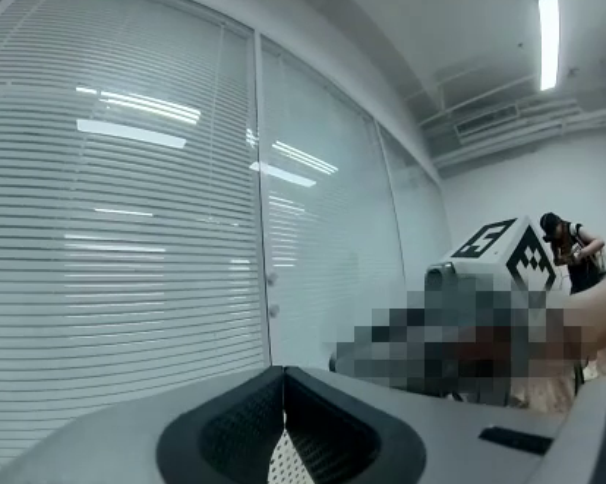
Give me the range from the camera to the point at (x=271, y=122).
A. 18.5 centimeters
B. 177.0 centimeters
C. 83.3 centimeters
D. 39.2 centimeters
C. 83.3 centimeters
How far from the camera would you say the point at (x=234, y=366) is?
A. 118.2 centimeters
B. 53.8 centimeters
B. 53.8 centimeters
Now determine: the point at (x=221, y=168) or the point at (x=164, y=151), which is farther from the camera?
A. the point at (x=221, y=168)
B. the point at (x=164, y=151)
A. the point at (x=221, y=168)
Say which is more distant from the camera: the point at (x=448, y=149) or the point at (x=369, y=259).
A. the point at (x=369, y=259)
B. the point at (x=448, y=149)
B. the point at (x=448, y=149)
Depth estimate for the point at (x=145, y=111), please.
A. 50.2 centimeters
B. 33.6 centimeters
A. 50.2 centimeters
